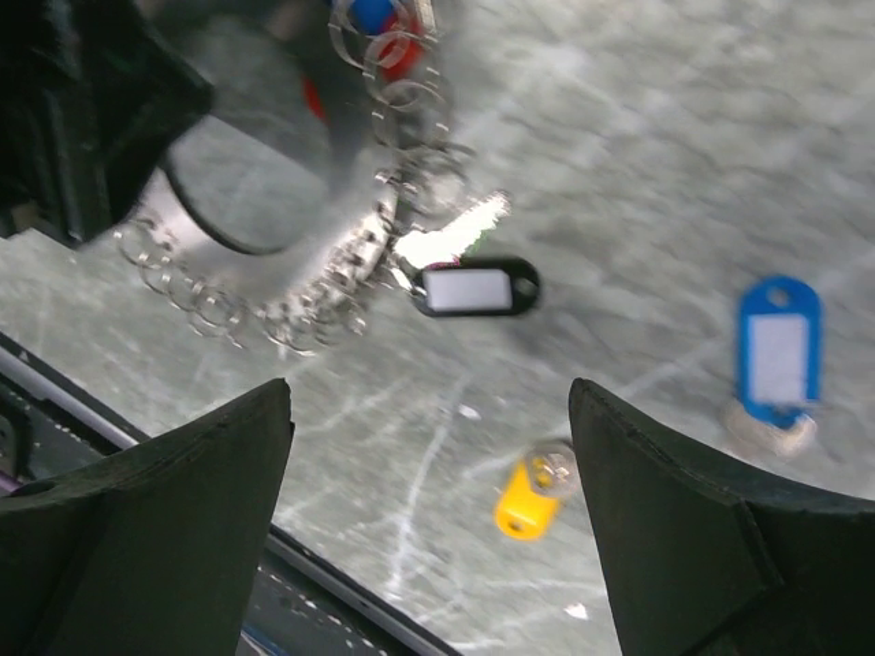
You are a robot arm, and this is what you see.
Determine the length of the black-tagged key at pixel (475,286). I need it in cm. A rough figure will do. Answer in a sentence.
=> Along its longest axis, the black-tagged key at pixel (475,286) measures 5 centimeters.
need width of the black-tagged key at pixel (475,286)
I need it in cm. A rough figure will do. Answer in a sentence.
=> The black-tagged key at pixel (475,286) is approximately 2 centimeters in width.
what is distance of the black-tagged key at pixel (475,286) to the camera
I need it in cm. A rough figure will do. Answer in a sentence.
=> Relative to the camera, the black-tagged key at pixel (475,286) sits at a depth of 20 centimeters.
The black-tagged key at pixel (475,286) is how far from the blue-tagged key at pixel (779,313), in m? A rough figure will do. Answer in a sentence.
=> The distance of the blue-tagged key at pixel (779,313) from the black-tagged key at pixel (475,286) is about 0.10 meters.
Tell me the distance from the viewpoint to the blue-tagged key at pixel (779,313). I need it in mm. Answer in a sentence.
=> The depth of the blue-tagged key at pixel (779,313) is 161 millimeters.
